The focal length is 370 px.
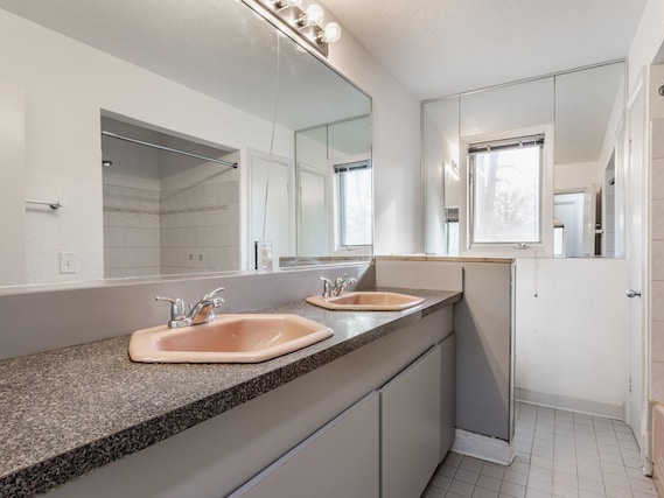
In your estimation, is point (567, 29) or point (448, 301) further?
point (567, 29)

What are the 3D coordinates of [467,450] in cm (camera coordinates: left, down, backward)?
(-74, 111, -203)

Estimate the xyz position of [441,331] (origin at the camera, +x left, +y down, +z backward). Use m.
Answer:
(-0.55, 0.42, -1.86)

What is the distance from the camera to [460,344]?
203 cm

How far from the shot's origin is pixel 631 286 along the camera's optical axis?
2.19 m

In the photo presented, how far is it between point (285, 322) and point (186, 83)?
2.91 ft

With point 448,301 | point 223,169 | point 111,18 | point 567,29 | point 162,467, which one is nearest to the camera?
point 162,467

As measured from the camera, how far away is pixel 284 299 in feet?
5.27

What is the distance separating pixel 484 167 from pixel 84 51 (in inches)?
104

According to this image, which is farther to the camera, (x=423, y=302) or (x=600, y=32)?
(x=600, y=32)

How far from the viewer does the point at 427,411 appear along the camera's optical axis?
5.29 feet

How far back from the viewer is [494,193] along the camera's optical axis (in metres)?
2.86

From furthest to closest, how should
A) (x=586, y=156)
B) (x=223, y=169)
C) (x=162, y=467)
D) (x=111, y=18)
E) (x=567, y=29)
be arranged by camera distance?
(x=586, y=156), (x=567, y=29), (x=223, y=169), (x=111, y=18), (x=162, y=467)

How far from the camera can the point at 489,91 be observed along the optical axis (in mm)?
2845

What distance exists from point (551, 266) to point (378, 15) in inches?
77.1

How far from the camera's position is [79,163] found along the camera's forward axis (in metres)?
0.99

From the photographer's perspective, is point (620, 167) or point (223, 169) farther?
point (620, 167)

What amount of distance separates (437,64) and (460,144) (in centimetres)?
66

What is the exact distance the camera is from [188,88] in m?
1.29

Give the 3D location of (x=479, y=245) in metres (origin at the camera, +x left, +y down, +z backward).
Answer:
(-1.15, -0.03, -2.90)

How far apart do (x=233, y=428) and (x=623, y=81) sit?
3029mm

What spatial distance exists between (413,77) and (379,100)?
433mm

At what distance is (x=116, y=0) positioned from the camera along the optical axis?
42.2 inches
